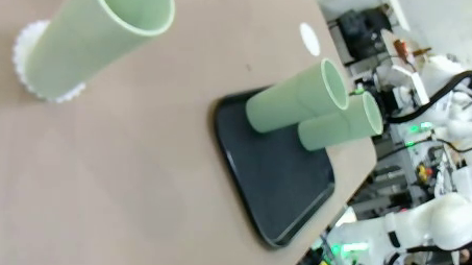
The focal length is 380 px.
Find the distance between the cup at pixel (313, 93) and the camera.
Around 56.5 cm
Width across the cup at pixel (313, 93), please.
Around 6.8 cm
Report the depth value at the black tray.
Around 69.2 cm
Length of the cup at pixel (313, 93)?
Around 17.3 cm
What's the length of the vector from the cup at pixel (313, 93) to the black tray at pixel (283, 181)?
Around 19.3 cm
